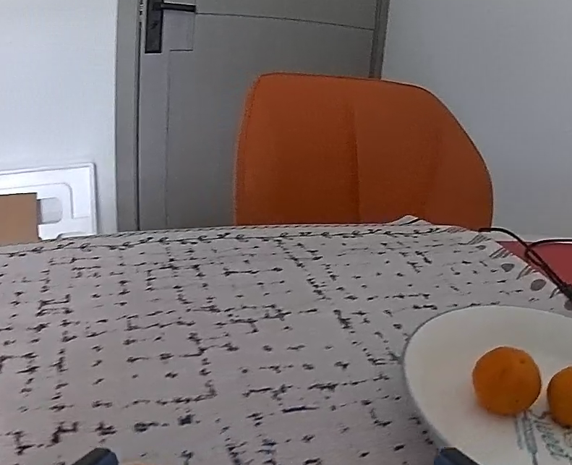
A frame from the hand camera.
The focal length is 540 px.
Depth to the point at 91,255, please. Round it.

Seen from the camera, the point at 91,255 lies at a depth of 0.48 metres.

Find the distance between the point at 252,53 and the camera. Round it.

The picture puts the point at 252,53 at a depth of 1.67 metres.

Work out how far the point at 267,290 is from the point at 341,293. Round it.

The distance from the point at 267,290 to the point at 341,293 is 0.06 metres.

